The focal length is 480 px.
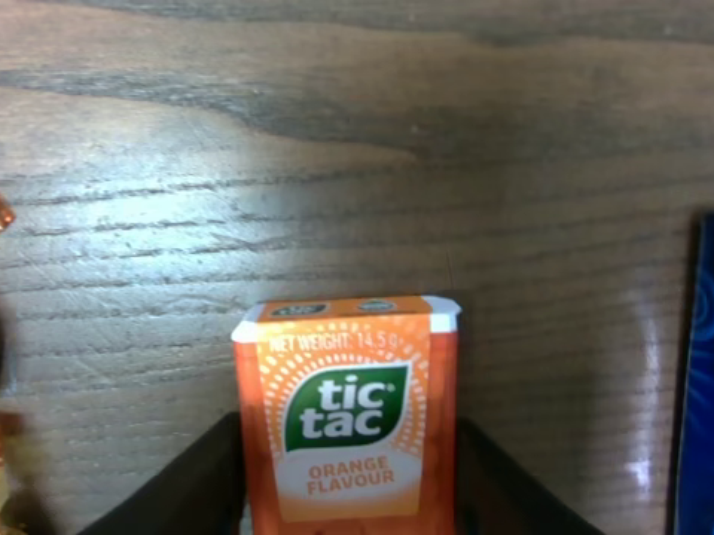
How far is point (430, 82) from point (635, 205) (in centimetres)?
4.9

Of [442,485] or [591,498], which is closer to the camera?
[442,485]

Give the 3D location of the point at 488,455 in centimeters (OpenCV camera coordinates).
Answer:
(2.1, 3.1, 7.9)

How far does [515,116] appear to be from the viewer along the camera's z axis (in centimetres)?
9.5

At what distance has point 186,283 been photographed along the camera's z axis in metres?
0.09

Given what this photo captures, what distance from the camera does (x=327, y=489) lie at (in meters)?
0.08

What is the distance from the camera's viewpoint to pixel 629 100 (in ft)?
0.32

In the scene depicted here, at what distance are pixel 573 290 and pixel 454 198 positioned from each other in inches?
1.25

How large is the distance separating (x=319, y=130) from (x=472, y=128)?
0.03 m

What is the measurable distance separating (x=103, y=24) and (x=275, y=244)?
0.166 ft

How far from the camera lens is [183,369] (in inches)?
3.75

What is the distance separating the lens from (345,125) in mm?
92

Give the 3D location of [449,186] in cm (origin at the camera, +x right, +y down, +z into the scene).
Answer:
(1.8, -1.6, 9.5)

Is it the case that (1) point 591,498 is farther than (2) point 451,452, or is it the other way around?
(1) point 591,498

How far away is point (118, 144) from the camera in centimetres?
8.9

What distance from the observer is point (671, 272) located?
0.10 m

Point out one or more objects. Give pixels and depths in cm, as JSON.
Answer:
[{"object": "orange mint box", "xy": [348, 409], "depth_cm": 8.1}]
